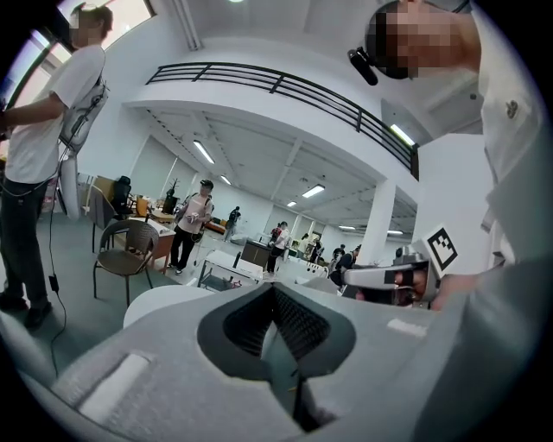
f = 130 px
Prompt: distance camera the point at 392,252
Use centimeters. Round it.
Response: The range from the camera to the point at 392,252 is 397 cm.

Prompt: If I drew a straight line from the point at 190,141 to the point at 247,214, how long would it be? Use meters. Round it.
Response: From the point at 190,141 to the point at 247,214 it is 3.26 m.

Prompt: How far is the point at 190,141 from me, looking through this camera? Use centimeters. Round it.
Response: Looking through the camera, the point at 190,141 is about 330 cm away.

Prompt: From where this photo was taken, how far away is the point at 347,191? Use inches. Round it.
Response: Along the camera's viewing axis, the point at 347,191 is 124 in out.

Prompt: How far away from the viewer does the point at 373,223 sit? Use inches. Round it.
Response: The camera is separated from the point at 373,223 by 66 in.

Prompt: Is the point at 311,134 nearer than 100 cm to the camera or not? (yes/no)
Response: No.

